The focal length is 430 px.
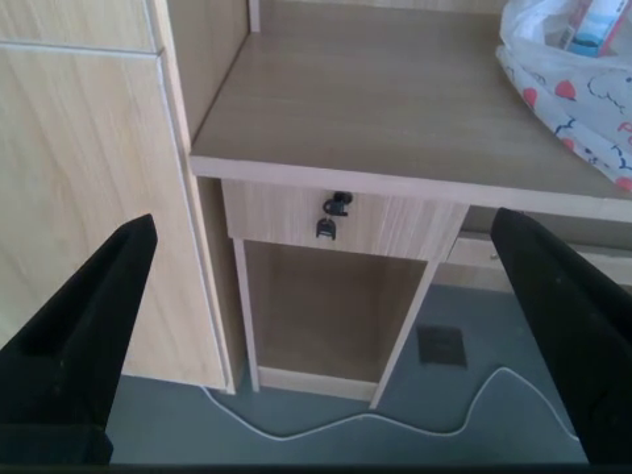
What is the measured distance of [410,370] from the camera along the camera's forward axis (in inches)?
39.44

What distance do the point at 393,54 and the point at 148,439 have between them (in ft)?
2.801

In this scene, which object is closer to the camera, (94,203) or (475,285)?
(94,203)

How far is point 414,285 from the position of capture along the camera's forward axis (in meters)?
0.652

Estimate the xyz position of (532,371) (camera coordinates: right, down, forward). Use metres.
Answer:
(0.497, 0.313, 1.027)

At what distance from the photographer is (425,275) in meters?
0.601

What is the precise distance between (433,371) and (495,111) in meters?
0.657

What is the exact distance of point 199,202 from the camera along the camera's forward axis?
50.8cm

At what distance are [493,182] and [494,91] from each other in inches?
7.28

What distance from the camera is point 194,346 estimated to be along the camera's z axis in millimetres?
746

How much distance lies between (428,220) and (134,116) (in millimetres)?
338

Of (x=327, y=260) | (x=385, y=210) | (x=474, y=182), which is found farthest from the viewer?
(x=327, y=260)

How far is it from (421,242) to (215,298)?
0.314 meters

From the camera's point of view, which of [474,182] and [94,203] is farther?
[94,203]

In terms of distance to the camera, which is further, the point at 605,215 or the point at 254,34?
the point at 254,34

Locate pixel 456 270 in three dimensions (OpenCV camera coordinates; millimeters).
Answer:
(352, 87, 1118)

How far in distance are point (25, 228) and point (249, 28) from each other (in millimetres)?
431

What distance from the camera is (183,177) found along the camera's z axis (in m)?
0.470

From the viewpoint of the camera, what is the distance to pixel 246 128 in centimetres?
48.6

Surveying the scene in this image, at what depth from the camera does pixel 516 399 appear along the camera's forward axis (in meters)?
0.983

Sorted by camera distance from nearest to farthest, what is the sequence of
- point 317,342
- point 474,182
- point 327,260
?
1. point 474,182
2. point 317,342
3. point 327,260

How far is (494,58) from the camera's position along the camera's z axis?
2.082ft

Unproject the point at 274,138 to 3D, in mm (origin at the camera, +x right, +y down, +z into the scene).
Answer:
(-46, -107, 476)
